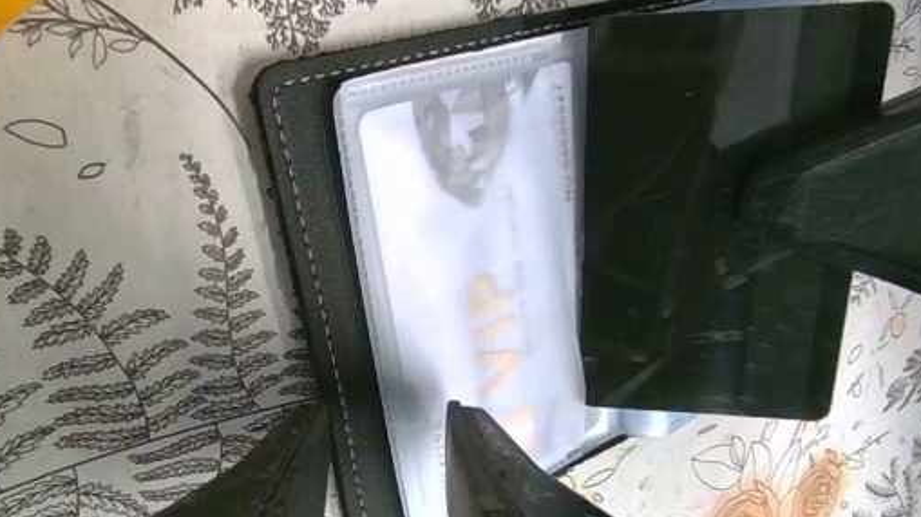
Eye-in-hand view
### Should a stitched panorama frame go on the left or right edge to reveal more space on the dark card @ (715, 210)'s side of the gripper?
right

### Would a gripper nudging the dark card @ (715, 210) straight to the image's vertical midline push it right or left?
left

